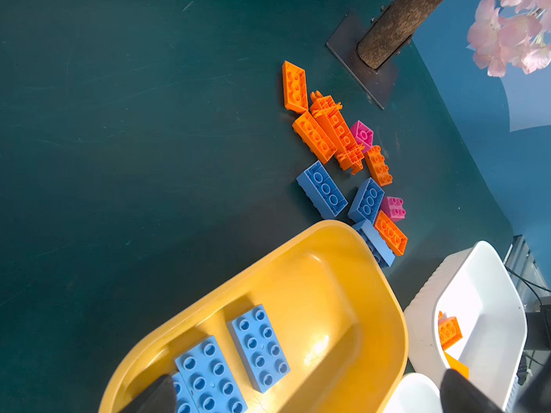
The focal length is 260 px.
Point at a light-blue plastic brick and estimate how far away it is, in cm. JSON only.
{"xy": [318, 186], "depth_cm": 32.4}
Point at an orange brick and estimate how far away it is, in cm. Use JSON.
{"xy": [394, 236], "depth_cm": 38.8}
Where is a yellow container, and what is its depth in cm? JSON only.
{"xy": [318, 283], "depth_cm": 30.4}
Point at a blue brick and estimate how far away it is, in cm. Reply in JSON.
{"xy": [256, 342], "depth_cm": 22.8}
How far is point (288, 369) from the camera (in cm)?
24.0
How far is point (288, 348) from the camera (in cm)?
26.8
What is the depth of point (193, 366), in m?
0.20
